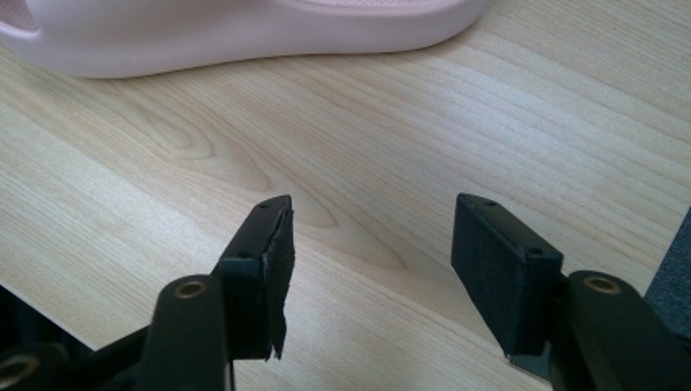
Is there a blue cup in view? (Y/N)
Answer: N
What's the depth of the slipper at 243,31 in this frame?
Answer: ~168 millimetres
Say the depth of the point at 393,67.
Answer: ~187 millimetres
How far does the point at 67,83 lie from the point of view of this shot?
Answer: ~202 millimetres
